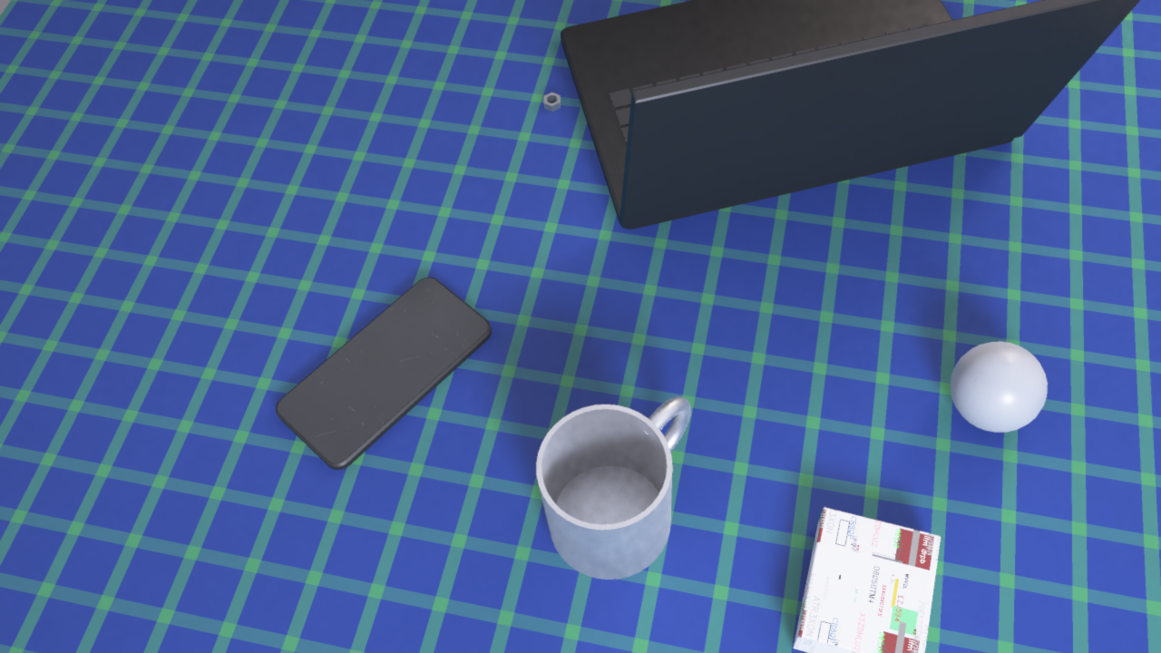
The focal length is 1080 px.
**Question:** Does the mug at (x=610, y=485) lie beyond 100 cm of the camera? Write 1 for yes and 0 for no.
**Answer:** 0

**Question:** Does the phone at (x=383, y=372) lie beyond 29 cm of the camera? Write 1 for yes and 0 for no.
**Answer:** 1

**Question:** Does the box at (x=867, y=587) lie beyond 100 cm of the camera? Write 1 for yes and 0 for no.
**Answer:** 0

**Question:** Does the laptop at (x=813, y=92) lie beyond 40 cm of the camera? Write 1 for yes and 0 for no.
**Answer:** 1

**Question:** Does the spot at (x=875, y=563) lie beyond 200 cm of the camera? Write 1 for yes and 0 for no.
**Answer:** 0

